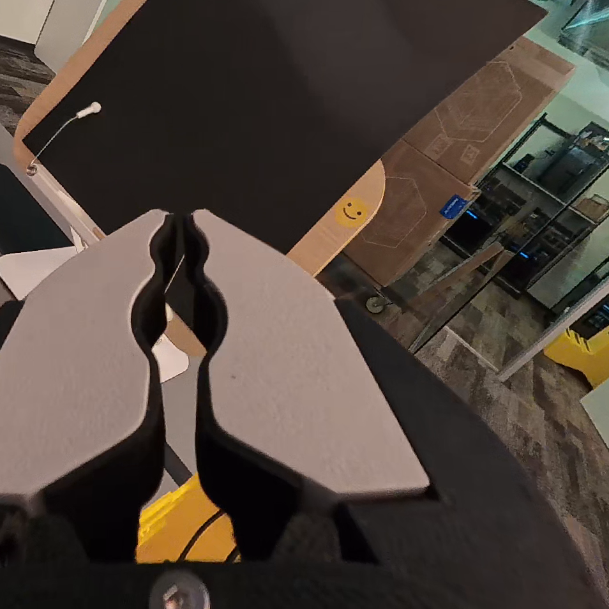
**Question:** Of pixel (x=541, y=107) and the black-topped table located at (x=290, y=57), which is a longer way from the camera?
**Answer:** pixel (x=541, y=107)

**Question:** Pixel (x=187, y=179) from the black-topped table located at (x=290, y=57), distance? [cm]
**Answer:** ~14.8 cm

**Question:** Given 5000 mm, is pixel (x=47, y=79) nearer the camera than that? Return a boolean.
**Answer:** true

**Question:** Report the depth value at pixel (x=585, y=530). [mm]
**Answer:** ~2966 mm

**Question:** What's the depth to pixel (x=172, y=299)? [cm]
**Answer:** ~43.6 cm

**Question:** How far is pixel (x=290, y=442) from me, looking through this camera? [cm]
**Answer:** ~7.4 cm

